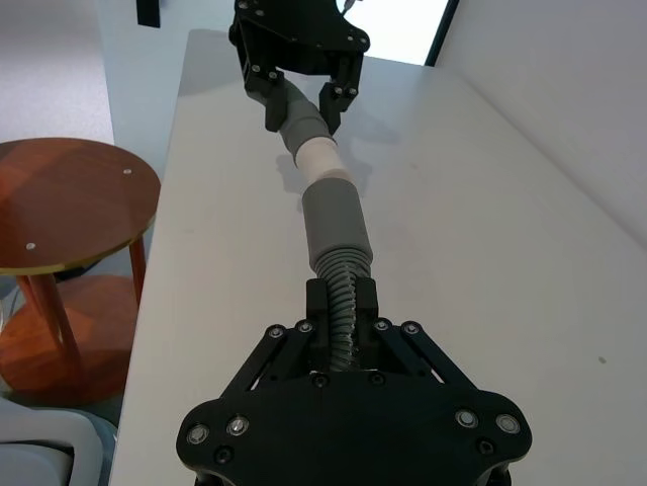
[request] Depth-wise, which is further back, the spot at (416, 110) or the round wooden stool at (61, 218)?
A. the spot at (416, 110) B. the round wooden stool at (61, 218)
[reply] B
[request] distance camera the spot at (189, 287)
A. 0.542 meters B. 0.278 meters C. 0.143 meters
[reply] B
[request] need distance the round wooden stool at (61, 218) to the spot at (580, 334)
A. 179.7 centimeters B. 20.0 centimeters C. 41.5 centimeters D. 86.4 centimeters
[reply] D
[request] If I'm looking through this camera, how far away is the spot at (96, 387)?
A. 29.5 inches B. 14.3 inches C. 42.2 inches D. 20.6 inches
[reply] C
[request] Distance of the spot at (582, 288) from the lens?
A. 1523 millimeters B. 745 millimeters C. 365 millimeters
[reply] C
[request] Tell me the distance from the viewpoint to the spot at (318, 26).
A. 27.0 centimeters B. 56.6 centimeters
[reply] A
